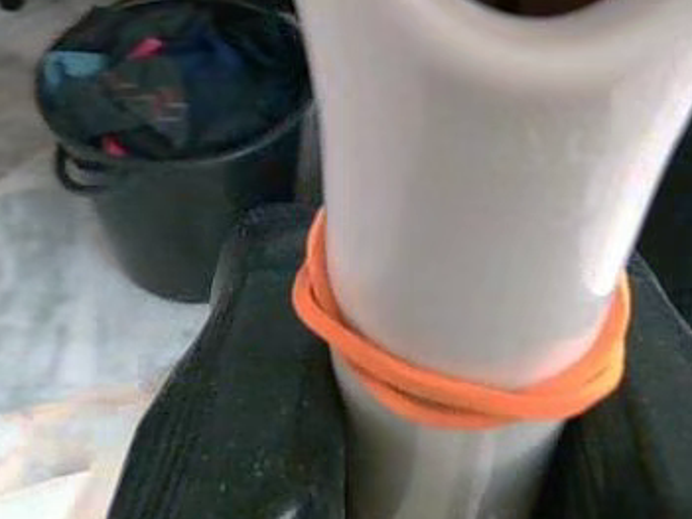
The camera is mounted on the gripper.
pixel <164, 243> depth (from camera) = 0.878m.
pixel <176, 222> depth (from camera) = 0.844m.
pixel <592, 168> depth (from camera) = 0.071m.
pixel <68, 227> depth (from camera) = 1.050m.
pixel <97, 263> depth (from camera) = 1.016m.
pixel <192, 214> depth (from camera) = 0.837m.
